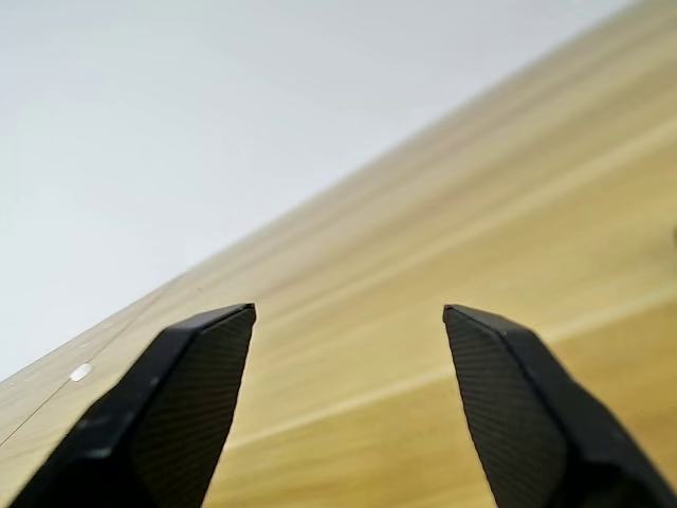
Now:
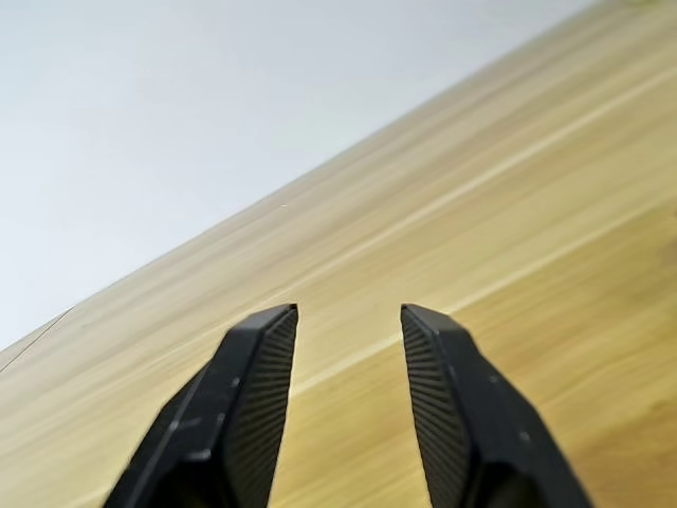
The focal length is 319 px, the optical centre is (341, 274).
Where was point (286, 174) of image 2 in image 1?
[373, 143]
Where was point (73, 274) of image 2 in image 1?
[177, 242]
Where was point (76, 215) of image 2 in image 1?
[180, 187]
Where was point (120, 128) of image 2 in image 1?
[218, 102]
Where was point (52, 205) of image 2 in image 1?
[160, 178]
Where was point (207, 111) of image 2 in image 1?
[299, 79]
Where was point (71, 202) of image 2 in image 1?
[176, 175]
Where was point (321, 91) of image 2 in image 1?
[418, 48]
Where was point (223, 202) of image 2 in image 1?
[309, 175]
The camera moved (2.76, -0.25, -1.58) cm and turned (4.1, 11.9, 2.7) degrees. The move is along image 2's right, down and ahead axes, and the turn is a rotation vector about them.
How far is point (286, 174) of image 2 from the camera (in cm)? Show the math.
Match in image 1: (373, 143)
Lens distortion: small
With the camera's turn undone = (373, 143) rotated by (-4.1, -11.9, -2.7) degrees = (301, 169)
Disparity in x = 301 - 286 = 15 px
Pixels from centre = 301 - 341 = -40 px
Depth = (focal length * move right - pixels from centre * move ahead) / disparity = (319 * 2.76 - (-40) * (-1.58)) / 15 = (880.44 - 63.2) / 15 = 817.24 / 15 = 54.5 cm
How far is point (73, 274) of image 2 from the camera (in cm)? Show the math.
Match in image 1: (177, 242)
Lens distortion: small
With the camera's turn undone = (177, 242) rotated by (-4.1, -11.9, -2.7) degrees = (82, 273)
Disparity in x = 82 - 73 = 9 px, too small to triangulate
Depth by eye ~ 54.2 cm
